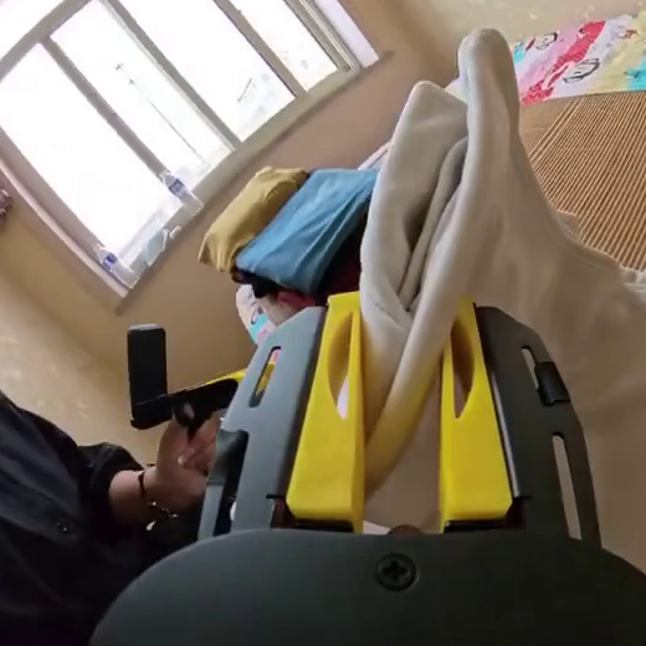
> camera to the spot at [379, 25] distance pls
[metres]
It's roughly 1.609 m from the lens.
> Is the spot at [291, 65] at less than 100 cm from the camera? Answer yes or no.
No
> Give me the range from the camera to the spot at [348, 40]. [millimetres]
1697 mm from the camera.
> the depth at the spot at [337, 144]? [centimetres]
Maybe 179.7 cm.
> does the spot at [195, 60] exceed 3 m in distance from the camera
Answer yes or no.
No
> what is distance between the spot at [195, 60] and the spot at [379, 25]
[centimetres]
Roughly 110.1 cm in a straight line.
